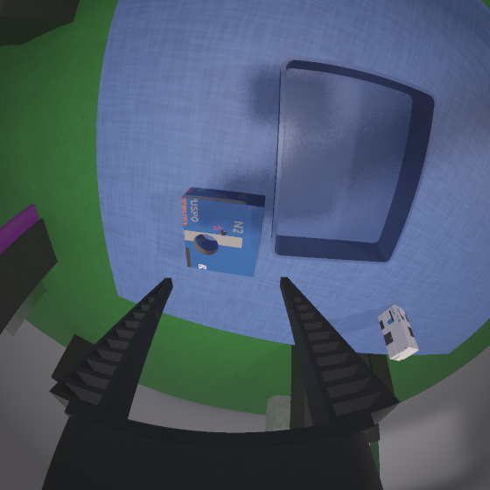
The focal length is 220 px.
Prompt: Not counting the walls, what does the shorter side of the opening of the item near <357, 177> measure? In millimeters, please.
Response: About 121mm

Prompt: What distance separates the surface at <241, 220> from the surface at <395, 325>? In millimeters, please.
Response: About 273mm

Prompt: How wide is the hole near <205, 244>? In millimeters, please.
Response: About 26mm

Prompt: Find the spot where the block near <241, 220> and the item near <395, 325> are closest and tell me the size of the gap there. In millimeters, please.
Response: About 229mm

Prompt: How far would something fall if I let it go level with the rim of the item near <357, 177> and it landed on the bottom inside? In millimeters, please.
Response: About 34mm

